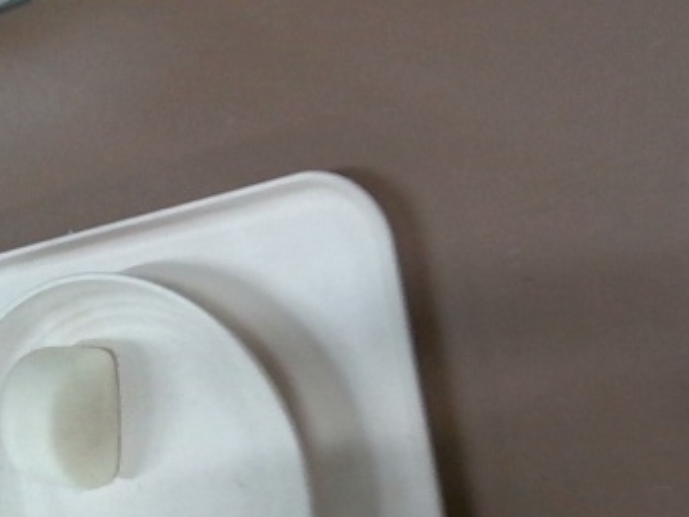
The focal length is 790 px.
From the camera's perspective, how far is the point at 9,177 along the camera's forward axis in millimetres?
388

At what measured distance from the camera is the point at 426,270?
0.983 feet

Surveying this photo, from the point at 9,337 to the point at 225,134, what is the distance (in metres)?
0.14

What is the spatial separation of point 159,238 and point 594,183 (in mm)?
186

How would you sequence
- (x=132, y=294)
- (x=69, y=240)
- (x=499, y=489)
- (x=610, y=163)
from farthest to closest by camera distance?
(x=69, y=240)
(x=132, y=294)
(x=499, y=489)
(x=610, y=163)

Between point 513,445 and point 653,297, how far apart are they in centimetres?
7.5

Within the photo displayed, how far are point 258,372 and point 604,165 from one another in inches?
6.29

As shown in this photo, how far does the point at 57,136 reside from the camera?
1.228 feet

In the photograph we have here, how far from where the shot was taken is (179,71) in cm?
34.5

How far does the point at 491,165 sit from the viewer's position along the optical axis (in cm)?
28.8

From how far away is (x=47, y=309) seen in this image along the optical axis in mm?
362

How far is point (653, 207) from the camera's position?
264 mm

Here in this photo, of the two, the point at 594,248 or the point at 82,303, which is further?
the point at 82,303

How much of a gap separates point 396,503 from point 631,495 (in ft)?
0.30

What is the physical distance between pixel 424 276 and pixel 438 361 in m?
0.03

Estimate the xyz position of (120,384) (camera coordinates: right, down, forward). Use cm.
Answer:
(-10.1, 5.8, 36.2)

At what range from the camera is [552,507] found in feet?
0.93

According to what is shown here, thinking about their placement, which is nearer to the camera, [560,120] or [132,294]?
[560,120]

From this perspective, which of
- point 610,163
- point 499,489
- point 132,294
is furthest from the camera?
point 132,294

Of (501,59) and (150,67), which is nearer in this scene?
(501,59)

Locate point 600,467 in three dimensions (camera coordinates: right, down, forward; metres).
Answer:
(0.093, 0.075, 0.274)

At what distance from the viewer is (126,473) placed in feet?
1.19

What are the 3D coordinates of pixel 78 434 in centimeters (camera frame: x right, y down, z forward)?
(-11.6, 7.7, 34.7)
